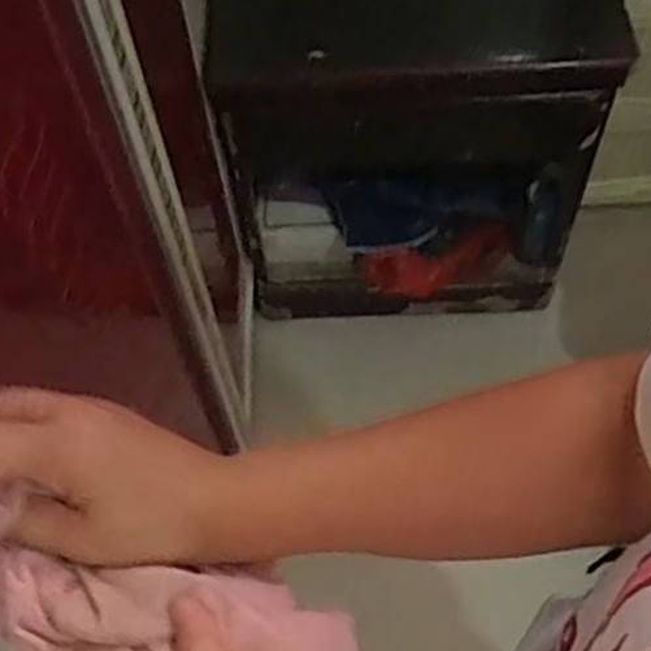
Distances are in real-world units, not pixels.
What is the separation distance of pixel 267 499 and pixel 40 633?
0.386 feet

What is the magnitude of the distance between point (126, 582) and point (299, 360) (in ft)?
4.932

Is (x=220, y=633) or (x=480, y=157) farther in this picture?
(x=480, y=157)

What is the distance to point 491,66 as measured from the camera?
47.09 inches

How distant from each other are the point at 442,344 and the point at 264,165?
0.570 m

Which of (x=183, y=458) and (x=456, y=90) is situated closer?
(x=183, y=458)

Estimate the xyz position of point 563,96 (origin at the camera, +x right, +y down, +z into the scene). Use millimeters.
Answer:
(359, -345, 1296)

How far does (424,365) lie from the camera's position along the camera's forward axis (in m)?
1.883

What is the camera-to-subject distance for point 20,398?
0.401 meters

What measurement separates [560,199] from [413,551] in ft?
4.204

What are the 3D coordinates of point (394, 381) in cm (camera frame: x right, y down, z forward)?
(15.4, 12.6, 191.0)

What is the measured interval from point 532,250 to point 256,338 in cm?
61.3

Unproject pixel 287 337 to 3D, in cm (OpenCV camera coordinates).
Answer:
(-8.3, 2.6, 187.2)

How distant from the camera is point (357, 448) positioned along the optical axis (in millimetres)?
410

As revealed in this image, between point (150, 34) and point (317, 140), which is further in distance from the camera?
point (317, 140)

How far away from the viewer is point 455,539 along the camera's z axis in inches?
16.34

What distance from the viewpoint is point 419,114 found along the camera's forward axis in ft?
4.401

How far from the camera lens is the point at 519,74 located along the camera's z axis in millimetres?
1223

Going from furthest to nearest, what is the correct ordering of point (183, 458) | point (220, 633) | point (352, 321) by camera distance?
point (352, 321), point (183, 458), point (220, 633)

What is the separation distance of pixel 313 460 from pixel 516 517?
101 millimetres

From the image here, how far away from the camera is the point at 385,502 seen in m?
0.403

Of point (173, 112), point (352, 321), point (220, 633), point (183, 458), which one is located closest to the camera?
point (220, 633)

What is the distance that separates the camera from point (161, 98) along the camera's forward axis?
133.3 centimetres
